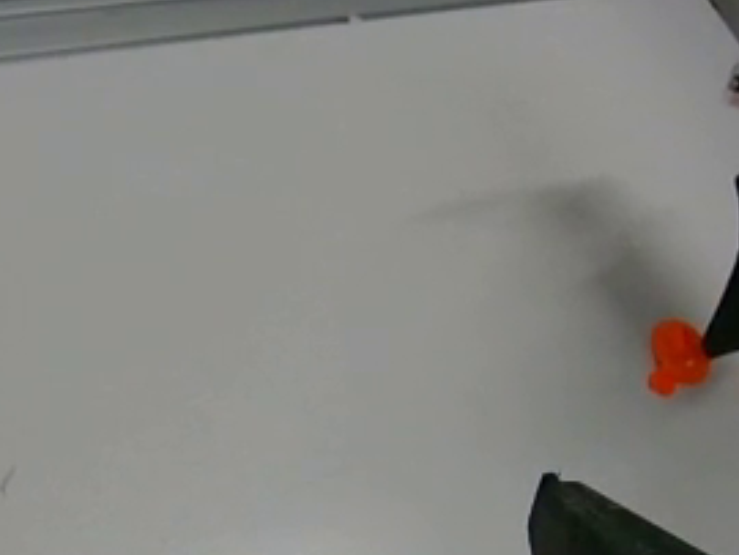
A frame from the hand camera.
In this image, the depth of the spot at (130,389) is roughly 53cm.
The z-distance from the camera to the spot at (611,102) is 84cm.
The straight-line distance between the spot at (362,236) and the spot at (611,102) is 29cm.
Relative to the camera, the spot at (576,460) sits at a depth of 64cm.
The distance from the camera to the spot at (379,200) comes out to 68cm.
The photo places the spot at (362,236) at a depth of 66cm.
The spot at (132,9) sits 68cm from the camera.
